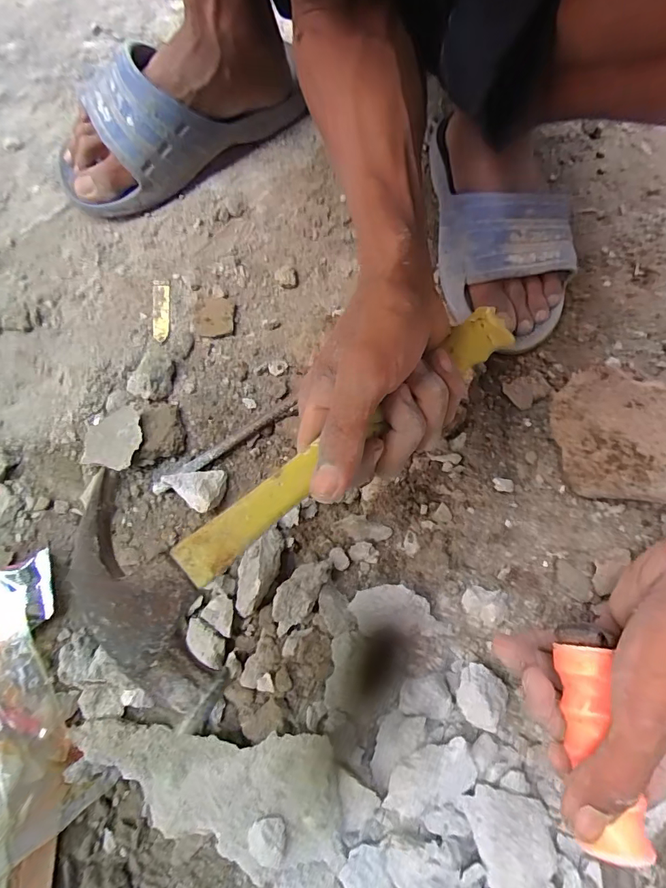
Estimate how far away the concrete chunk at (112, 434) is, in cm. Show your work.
Opposite edges: (121, 407), (120, 470)
Actual size parallel to the image plane ~ 5.1 cm
Size in pixels = sqrt((121 - 120)**2 + (470 - 407)**2) = 63 px
Focal length ~ 450 px
Distance from the camera = focal length * actual size / size in pixels = 450 * 5.1 / 63 = 36.4 cm
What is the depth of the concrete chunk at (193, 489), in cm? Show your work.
Opposite edges: (159, 484), (227, 478)
Actual size parallel to the image plane ~ 5.4 cm
Size in pixels = sqrt((227 - 159)**2 + (484 - 478)**2) = 68 px
Distance from the camera = focal length * actual size / size in pixels = 450 * 5.4 / 68 = 35.7 cm
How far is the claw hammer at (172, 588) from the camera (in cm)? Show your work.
Opposite edges: (486, 306), (157, 707)
Actual size parallel to the image plane ~ 27.1 cm
Size in pixels = sqrt((486 - 157)**2 + (707 - 306)**2) = 519 px
Distance from the camera = focal length * actual size / size in pixels = 450 * 27.1 / 519 = 23.5 cm
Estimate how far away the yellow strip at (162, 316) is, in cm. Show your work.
Opposite edges: (161, 282), (161, 343)
Actual size parallel to the image plane ~ 5.5 cm
Size in pixels = 343 - 282 = 61 px
Distance from the camera = focal length * actual size / size in pixels = 450 * 5.5 / 61 = 40.6 cm
